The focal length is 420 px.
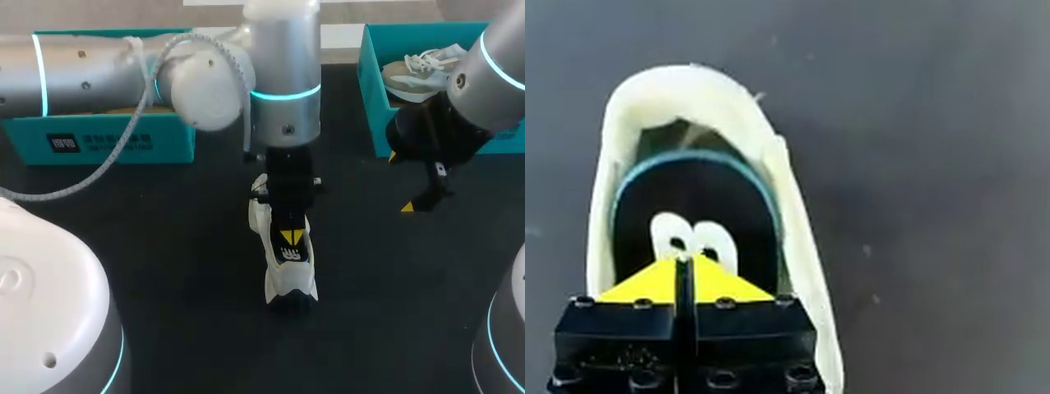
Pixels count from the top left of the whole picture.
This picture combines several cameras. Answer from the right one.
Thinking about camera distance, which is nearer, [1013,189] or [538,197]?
[538,197]

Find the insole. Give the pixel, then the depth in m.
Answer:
[672,204], 0.129 m

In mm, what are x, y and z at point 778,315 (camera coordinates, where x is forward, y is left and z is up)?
(91, 1, -26)

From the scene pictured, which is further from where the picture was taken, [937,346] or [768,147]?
[937,346]

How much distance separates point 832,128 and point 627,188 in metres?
0.14

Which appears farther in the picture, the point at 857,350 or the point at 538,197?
the point at 857,350

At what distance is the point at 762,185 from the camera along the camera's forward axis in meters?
0.13

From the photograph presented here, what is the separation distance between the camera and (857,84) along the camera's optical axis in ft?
0.81

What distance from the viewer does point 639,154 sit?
125mm

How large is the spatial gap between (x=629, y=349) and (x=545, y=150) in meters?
0.18

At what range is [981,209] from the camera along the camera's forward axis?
253mm

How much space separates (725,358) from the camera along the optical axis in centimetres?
8.3

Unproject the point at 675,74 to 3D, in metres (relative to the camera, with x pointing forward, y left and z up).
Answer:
(0.120, 0.034, 0.037)

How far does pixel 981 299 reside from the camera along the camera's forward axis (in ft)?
0.81

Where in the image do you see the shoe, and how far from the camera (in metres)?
(680, 100), 0.121 metres

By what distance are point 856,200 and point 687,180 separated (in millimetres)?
132

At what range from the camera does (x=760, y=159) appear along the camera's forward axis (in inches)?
5.18

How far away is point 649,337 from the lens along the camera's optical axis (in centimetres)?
7.8

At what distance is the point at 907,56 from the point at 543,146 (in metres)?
0.23
